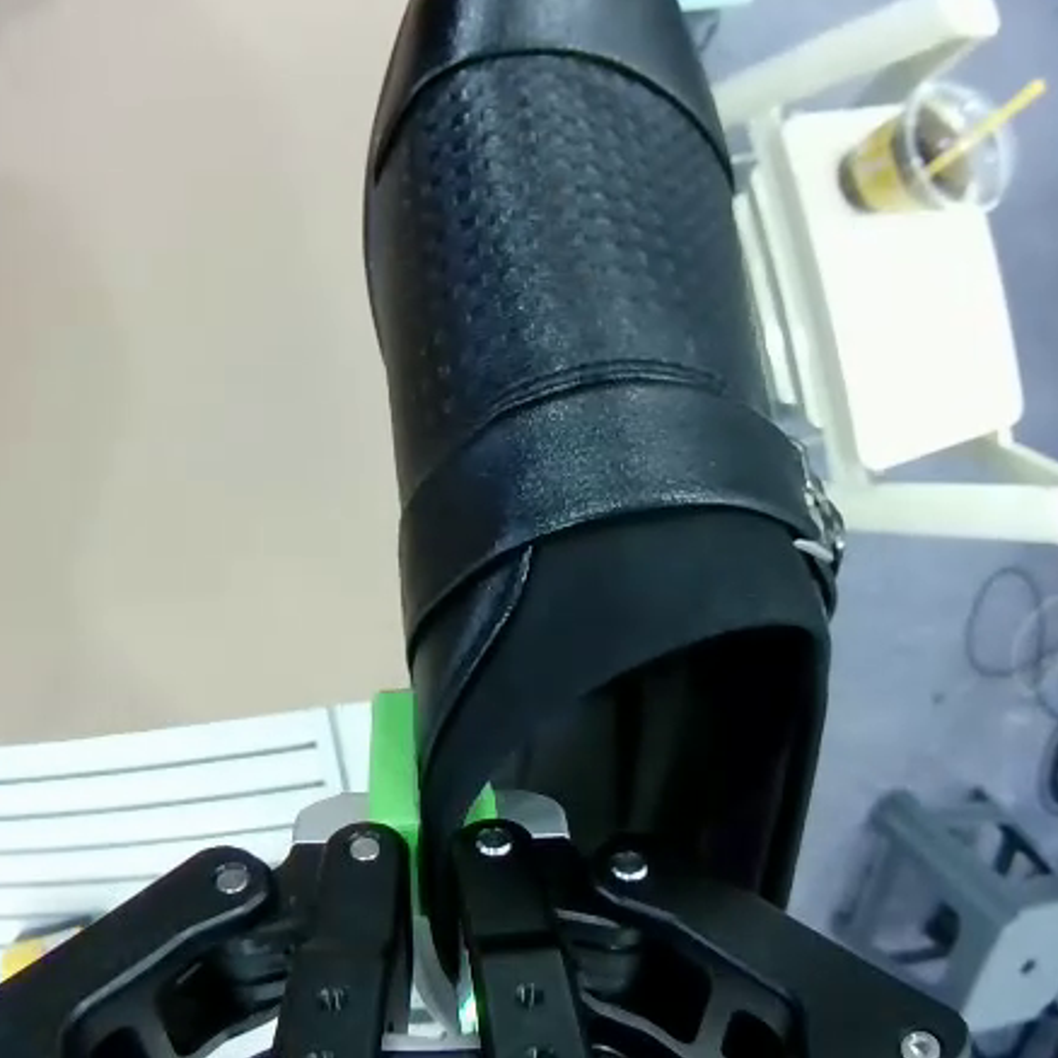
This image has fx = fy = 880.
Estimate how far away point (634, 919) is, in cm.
9.2
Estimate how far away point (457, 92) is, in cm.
14.3
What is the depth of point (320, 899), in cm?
9.6
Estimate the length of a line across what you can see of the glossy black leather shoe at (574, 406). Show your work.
Physical size ≈ 5.9 cm
Endpoints: (395, 425), (765, 387)
Apparent size = √((765 − 395)² + (425 − 387)²) = 372 px
